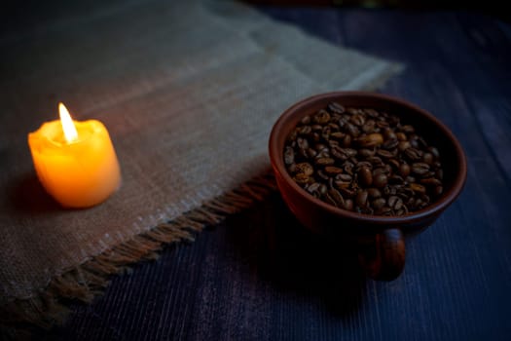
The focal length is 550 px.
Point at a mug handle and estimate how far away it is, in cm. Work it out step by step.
Location: (383, 255)
Opposite edges: (372, 278), (398, 228)
Span in the image = √((398 - 372)² + (278 - 228)²) = 56 px
Real span ≈ 2.6 cm
Distance from the camera = focal length · real span / span in the image = 550 · 2.6 / 56 = 25.5 cm
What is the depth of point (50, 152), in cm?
30.2
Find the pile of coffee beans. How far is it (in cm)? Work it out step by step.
Location: (364, 161)
Opposite edges: (288, 139), (442, 184)
Span in the image = √((442 - 288)² + (184 - 139)²) = 160 px
Real span ≈ 8.7 cm
Distance from the camera = focal length · real span / span in the image = 550 · 8.7 / 160 = 29.9 cm
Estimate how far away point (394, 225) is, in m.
0.258
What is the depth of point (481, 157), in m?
0.370
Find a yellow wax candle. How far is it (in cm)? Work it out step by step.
Location: (75, 161)
Opposite edges: (46, 123), (104, 200)
Span in the image = √((104 - 46)² + (200 - 123)²) = 96 px
Real span ≈ 5.5 cm
Distance from the camera = focal length · real span / span in the image = 550 · 5.5 / 96 = 31.5 cm
